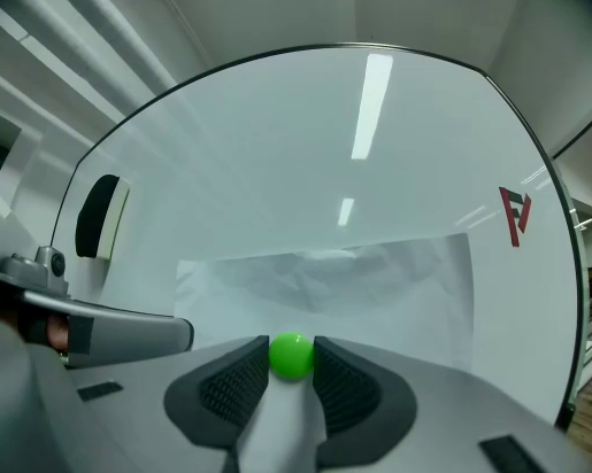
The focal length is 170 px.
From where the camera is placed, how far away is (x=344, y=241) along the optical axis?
0.384 ft

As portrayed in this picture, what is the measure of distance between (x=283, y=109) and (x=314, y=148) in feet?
0.24

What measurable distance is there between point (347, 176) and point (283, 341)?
0.13 meters

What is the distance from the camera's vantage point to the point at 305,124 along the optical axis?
0.510ft

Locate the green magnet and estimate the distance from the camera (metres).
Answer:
[290,356], 0.098 metres

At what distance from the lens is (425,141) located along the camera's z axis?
0.13 metres

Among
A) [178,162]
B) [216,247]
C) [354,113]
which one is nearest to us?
[216,247]

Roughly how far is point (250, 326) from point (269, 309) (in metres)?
0.02

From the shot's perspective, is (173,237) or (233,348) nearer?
(233,348)

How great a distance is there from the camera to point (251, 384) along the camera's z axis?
0.244 ft

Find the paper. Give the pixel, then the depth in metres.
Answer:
[379, 280], 0.106 metres

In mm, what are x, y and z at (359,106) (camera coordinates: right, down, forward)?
(66, -137, 155)

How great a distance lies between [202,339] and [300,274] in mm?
91

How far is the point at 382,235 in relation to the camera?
0.11m

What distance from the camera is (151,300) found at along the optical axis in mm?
128

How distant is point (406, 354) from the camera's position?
88 mm

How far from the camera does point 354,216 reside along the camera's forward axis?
0.397ft

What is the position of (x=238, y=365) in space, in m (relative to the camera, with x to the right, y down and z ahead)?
(-0.026, 0.059, 0.066)

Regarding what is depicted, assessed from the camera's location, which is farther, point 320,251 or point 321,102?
point 321,102
